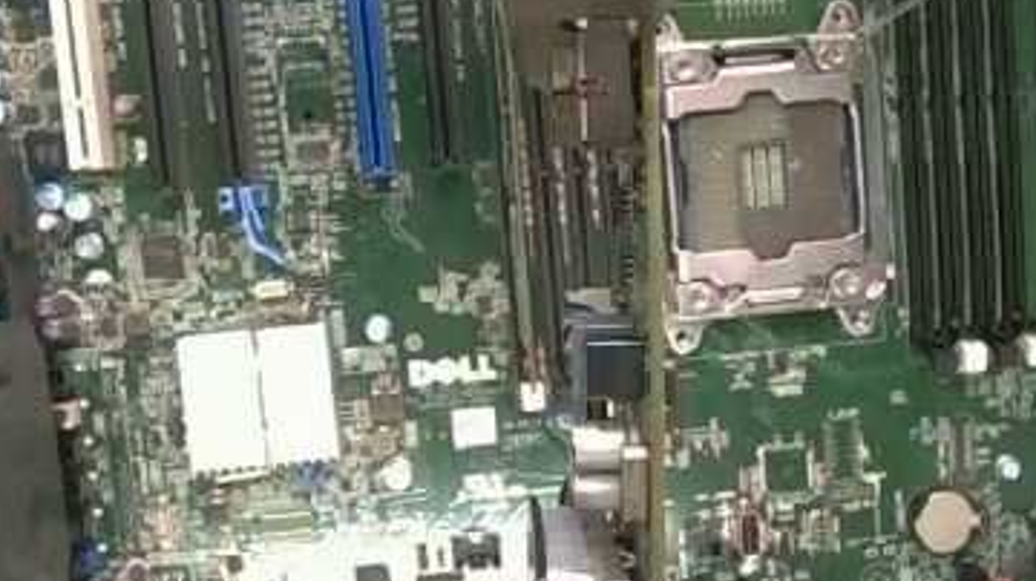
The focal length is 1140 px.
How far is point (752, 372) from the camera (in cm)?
35.4
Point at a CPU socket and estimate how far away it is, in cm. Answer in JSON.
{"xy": [775, 122], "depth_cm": 34.4}
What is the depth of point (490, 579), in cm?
35.4
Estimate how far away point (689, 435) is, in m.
0.355
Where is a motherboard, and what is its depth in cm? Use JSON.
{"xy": [326, 243], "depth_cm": 34.0}
